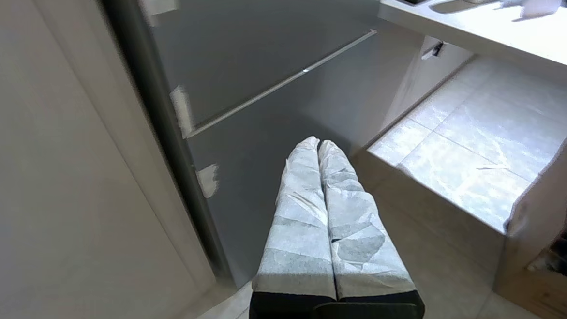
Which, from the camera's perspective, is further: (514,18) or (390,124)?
(390,124)

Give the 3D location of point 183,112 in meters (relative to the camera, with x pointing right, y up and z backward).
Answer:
(-0.175, 0.083, -0.558)

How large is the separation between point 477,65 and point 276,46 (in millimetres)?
2027

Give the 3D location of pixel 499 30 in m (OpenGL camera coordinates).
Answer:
(0.507, 0.302, -0.728)

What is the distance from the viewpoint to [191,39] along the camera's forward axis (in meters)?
0.491

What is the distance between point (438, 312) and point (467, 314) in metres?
0.105

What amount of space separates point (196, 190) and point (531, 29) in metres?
0.874

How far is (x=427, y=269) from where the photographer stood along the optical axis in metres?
1.218

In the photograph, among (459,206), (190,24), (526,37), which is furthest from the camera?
(459,206)

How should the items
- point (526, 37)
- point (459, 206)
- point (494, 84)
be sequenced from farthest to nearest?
1. point (494, 84)
2. point (459, 206)
3. point (526, 37)

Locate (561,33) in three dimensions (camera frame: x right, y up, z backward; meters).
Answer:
(0.649, 0.293, -0.721)

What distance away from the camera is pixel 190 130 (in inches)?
23.17

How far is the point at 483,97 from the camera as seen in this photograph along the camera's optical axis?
189.7cm

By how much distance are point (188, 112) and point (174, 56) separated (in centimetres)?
10.7

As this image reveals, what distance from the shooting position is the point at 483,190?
1.462 meters

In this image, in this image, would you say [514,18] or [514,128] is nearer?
[514,18]

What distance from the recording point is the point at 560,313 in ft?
3.268

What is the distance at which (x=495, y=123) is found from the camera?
5.757ft

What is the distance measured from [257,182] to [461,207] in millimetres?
1052

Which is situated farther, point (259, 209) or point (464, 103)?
point (464, 103)

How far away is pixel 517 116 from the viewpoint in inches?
71.04

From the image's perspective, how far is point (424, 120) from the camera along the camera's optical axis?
1739 millimetres

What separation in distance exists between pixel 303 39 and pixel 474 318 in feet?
3.728
